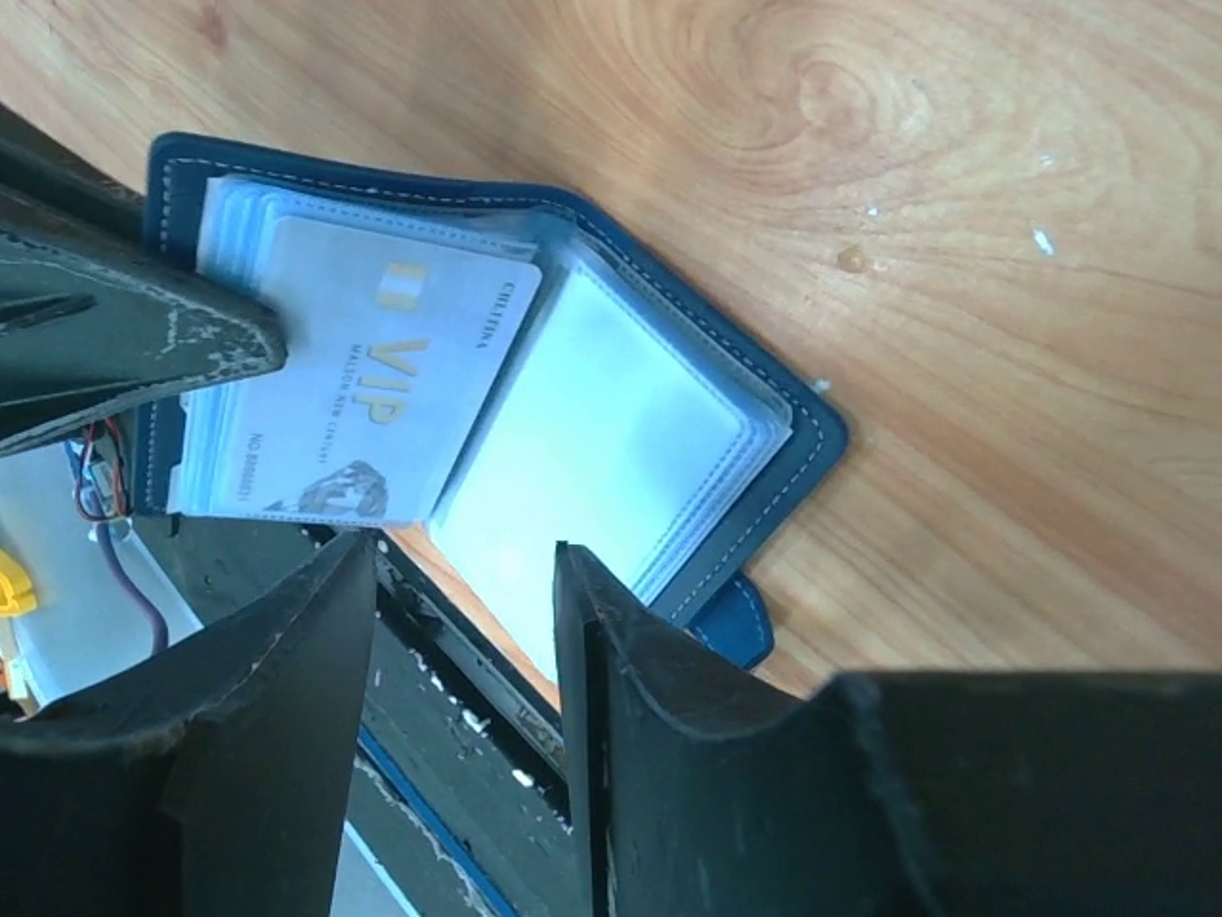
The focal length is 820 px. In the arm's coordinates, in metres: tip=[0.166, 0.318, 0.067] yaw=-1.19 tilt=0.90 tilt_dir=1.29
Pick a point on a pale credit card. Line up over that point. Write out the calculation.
Pale credit card: pixel (403, 310)
Where the gripper would land: (604, 487)
Offset right in the picture ~ -0.034 m
Offset up in the picture ~ 0.037 m
Picture right, in the arm's axes = (cos(yaw), sin(yaw)) = (cos(-1.19), sin(-1.19)) = (0.372, -0.928)
Picture up, in the arm's axes = (-sin(yaw), cos(yaw)) = (0.928, 0.372)
Move = offset right * picture right + offset up * picture up = -0.034 * (0.372, -0.928) + 0.037 * (0.928, 0.372) = (0.022, 0.045) m
Target = tip + move = (0.166, 0.318) + (0.022, 0.045) = (0.188, 0.363) m
Length of the move = sqrt(0.022**2 + 0.045**2) = 0.050 m
Lined up before the move (within 0.02 m)? 0.050 >= 0.02, so no
